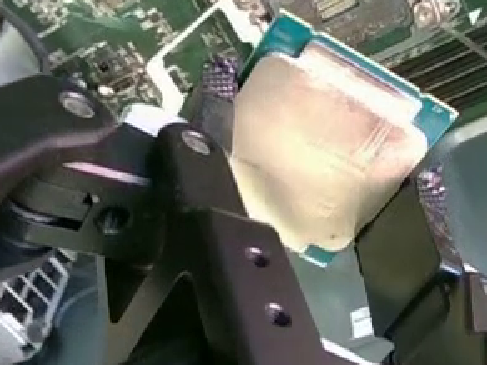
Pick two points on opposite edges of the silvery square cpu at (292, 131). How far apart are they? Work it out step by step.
Actual span: about 4.2 cm
Edges: (235, 96), (394, 192)
Apparent span = sqrt((394 - 235)^2 + (192 - 96)^2) = 186 px
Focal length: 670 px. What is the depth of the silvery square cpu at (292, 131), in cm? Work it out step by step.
Depth = focal length * actual span / apparent span = 670 * 4.2 / 186 = 15.1 cm
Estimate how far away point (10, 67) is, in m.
0.350
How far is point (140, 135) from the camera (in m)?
0.116
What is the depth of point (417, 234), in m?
0.139
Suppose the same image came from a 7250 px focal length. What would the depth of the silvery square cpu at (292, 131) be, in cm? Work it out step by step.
Depth = focal length * actual span / apparent span = 7250 * 4.2 / 186 = 163.7 cm
